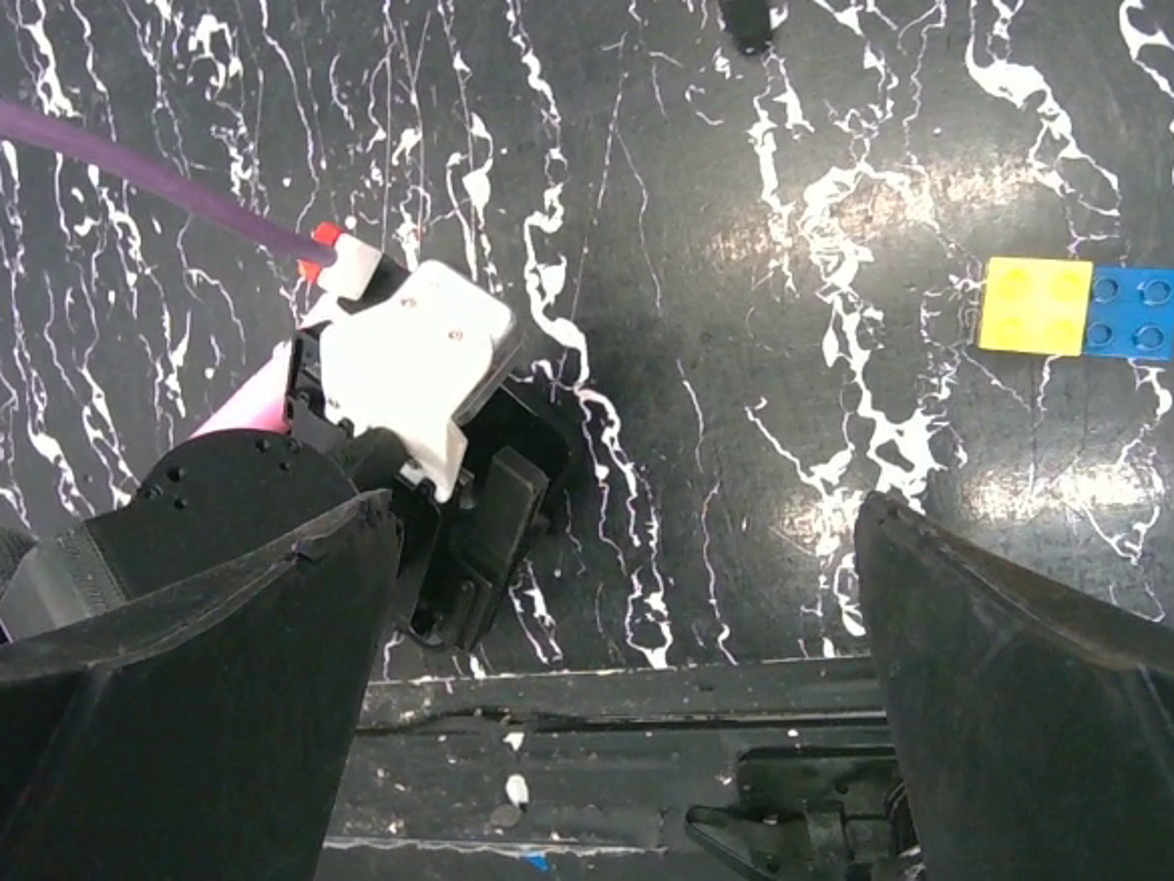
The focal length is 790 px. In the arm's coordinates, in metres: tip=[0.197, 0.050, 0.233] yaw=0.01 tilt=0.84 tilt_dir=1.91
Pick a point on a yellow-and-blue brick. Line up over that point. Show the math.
Yellow-and-blue brick: pixel (1082, 308)
Where the gripper would land: (796, 412)
Gap right in the image ~ 0.103 m
Gap up in the image ~ 0.043 m
Image right, in the arm's axes = (cos(yaw), sin(yaw)) = (cos(0.01), sin(0.01)) = (1.000, 0.010)
Image up, in the arm's axes = (-sin(yaw), cos(yaw)) = (-0.010, 1.000)
Move = gap right * image right + gap up * image up = 0.103 * (1.000, 0.010) + 0.043 * (-0.010, 1.000) = (0.103, 0.044) m
Goal = tip + move = (0.197, 0.050) + (0.103, 0.044) = (0.300, 0.094) m
Length of the move = sqrt(0.103**2 + 0.044**2) = 0.112 m
Lined up before the move (within 0.02 m)? 0.112 >= 0.02, so no
